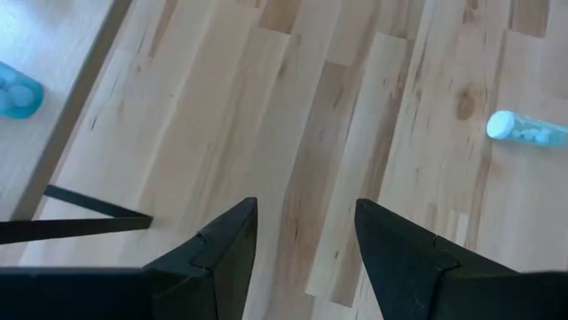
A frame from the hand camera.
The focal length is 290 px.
To reach the teal bottle located at (20, 88), which way would the white cap located at (501, 120) need to slide across the image, right or left?
1: left
2: right

1: left

Measured from the camera, is the teal bottle located at (20, 88) farther or closer than the white cap located at (501, 120)?
1: closer
2: farther

1: closer

So the gripper's too close to the teal bottle located at (20, 88) — which way should it move in the image, up or down?
1: down
2: up

1: down

